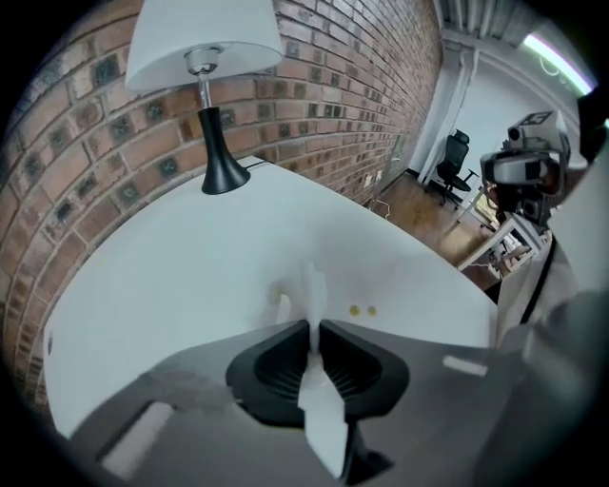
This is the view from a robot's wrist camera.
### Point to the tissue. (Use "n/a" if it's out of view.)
(x=310, y=286)

